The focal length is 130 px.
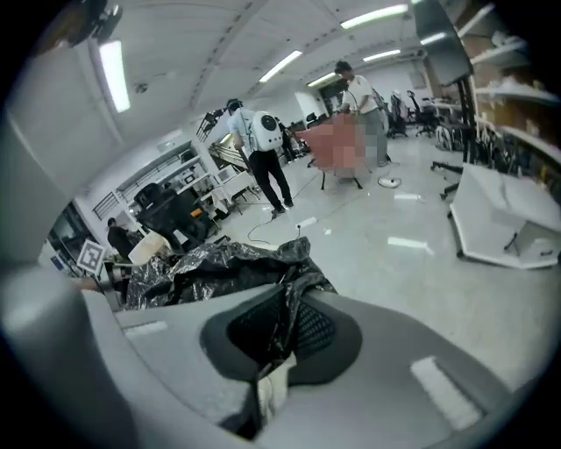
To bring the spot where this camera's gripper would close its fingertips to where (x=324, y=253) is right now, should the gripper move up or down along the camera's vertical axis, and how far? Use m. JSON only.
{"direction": "down", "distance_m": 0.196}

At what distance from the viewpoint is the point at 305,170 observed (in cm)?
305.5

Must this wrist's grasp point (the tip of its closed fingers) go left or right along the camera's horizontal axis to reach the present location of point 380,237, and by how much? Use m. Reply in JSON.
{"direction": "right", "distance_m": 0.741}

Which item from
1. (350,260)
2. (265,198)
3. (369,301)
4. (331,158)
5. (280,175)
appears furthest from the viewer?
(265,198)

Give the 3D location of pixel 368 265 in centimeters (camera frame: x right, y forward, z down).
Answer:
(55.6, 75.7, 28.2)

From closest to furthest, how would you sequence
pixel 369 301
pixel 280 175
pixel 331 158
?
pixel 369 301
pixel 331 158
pixel 280 175

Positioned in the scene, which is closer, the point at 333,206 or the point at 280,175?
the point at 333,206

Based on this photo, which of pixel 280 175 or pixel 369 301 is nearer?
pixel 369 301

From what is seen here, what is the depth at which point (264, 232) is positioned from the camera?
1.617 metres

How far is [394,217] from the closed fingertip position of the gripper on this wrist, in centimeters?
125.1

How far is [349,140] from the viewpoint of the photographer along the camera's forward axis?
3.947 feet

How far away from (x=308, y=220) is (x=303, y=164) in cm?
282.4

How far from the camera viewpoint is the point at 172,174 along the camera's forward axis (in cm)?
219.3

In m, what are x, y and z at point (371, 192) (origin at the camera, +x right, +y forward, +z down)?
(0.996, 1.327, -0.337)

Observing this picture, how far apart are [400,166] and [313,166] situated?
196.8 centimetres

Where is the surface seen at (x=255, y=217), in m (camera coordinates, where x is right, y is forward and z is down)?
(-0.447, 2.089, -0.068)

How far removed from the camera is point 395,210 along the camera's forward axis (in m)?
0.972

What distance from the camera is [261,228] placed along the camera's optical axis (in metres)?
1.735

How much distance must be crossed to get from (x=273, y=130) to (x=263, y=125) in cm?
11.9

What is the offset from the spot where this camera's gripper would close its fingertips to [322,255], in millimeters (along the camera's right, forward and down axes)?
(309, 889, 209)

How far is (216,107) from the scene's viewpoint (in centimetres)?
288.3

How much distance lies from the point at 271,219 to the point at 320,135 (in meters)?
1.197

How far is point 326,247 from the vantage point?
1.034 metres

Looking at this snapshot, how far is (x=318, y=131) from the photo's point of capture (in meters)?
1.210

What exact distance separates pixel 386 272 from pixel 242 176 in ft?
8.305

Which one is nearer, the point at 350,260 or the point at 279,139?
the point at 350,260

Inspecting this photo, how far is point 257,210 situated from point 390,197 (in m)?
1.948
